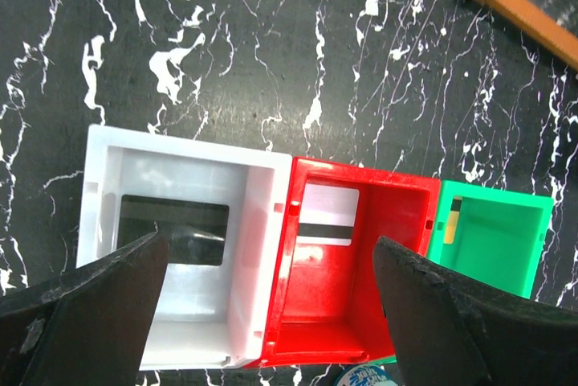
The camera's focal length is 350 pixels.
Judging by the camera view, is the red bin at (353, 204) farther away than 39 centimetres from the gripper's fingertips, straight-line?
no
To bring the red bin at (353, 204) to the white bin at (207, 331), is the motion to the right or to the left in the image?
left
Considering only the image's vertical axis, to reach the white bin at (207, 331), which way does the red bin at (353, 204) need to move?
down
